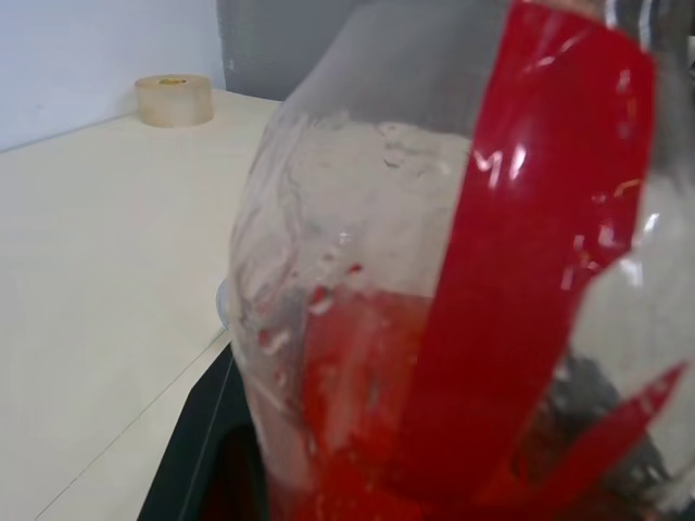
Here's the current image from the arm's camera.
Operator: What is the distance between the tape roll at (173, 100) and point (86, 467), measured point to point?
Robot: The distance is about 20.6 inches.
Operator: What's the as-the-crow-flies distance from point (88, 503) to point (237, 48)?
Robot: That's roughly 30.4 inches.
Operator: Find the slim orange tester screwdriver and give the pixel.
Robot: The camera can't see the slim orange tester screwdriver from here.
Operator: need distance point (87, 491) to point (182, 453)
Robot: Roughly 6.5 inches in a straight line.
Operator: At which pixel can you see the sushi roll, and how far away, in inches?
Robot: This photo doesn't show any sushi roll.
